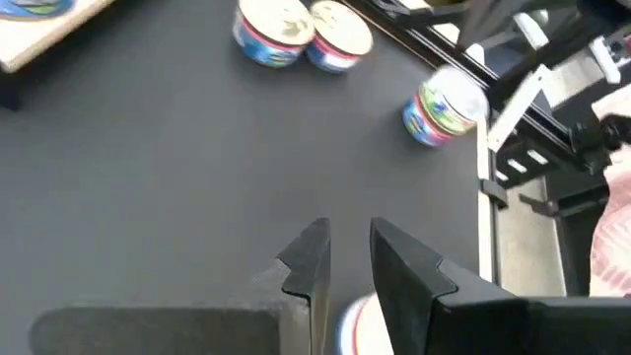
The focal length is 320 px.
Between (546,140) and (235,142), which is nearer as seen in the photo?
(235,142)

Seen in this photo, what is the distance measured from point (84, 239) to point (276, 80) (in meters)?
0.244

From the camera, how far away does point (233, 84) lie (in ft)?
1.107

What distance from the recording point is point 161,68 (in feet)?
1.000

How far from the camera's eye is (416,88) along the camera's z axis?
499mm

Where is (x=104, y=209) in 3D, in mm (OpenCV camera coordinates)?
(-158, 22, 235)

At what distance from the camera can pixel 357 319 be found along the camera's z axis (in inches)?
9.99

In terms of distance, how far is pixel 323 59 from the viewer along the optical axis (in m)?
0.396

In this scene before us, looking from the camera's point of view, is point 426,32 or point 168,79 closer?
point 168,79

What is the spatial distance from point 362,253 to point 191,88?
23.6 cm

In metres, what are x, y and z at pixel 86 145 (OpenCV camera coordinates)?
(-0.180, -0.027, 0.247)

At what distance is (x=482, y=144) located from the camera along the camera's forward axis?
0.522 metres

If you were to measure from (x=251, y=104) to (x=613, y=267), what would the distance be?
2085mm

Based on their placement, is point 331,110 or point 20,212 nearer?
point 20,212

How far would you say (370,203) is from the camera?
0.358 metres

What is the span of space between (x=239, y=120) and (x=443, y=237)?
0.905 feet

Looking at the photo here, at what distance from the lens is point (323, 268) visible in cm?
8.1
